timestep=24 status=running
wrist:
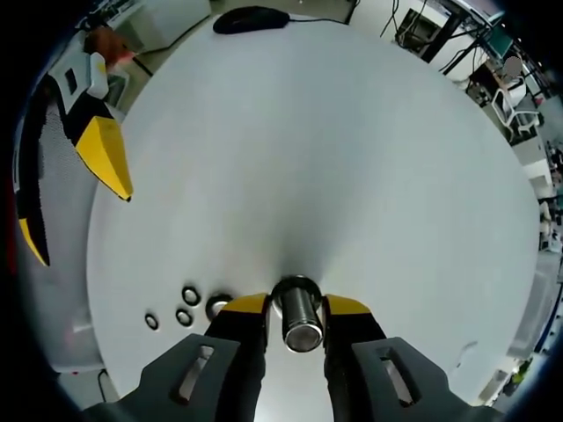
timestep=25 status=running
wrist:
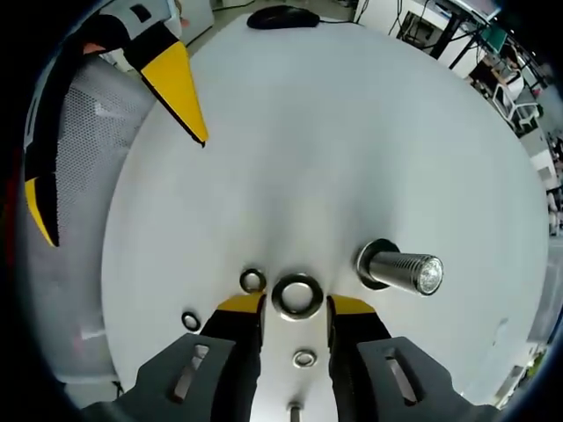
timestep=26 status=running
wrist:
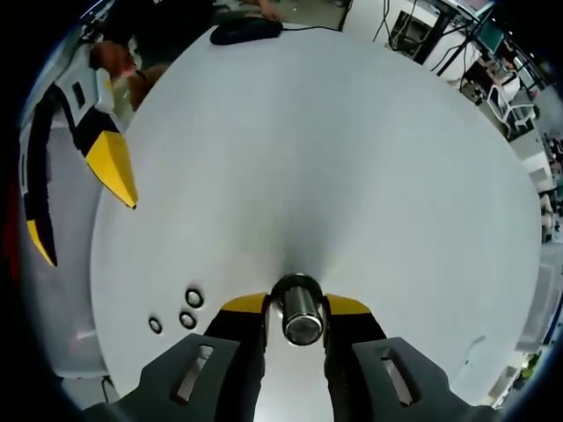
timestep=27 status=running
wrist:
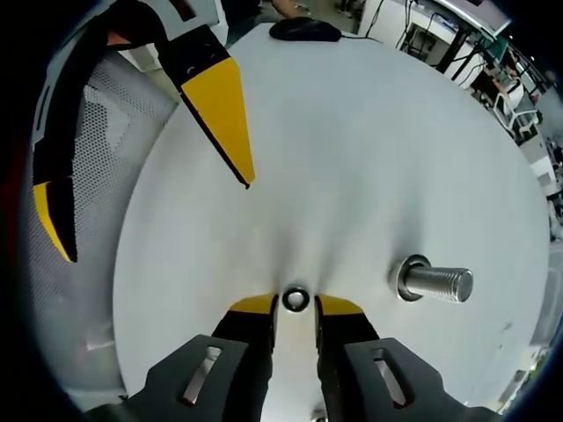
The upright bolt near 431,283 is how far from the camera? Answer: 7.8 centimetres
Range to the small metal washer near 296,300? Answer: 12.0 centimetres
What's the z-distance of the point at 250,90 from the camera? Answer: 16.2 centimetres
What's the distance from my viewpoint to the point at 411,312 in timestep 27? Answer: 11.4 centimetres
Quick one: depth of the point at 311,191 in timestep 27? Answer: 13.7 centimetres
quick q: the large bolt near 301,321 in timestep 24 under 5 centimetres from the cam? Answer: no
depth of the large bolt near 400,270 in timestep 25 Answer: 7.2 centimetres
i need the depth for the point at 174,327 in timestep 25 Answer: 11.4 centimetres
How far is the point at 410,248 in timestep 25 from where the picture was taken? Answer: 12.1 centimetres
